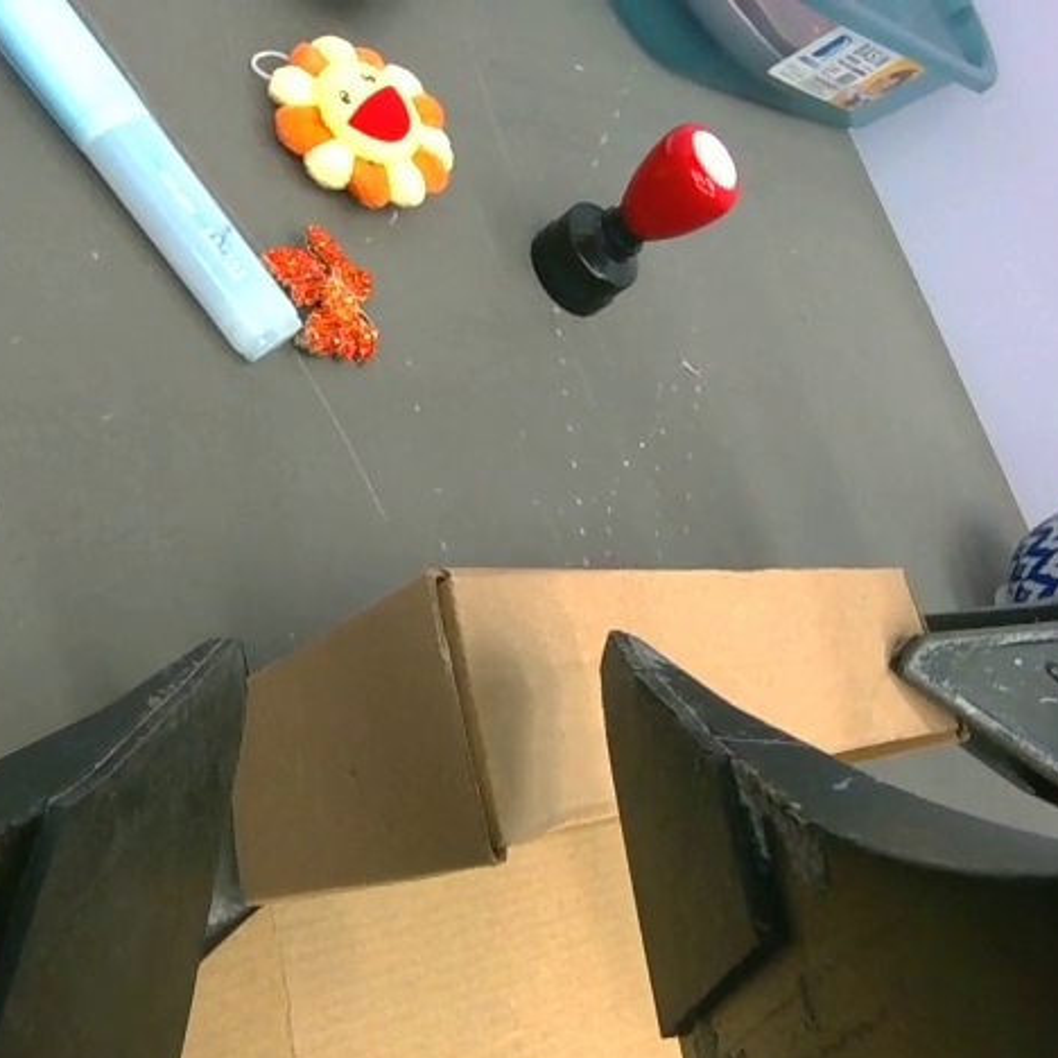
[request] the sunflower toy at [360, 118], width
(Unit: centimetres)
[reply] 6.6 centimetres
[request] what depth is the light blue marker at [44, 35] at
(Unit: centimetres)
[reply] 23.4 centimetres
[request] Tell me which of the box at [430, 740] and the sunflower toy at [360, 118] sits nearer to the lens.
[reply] the box
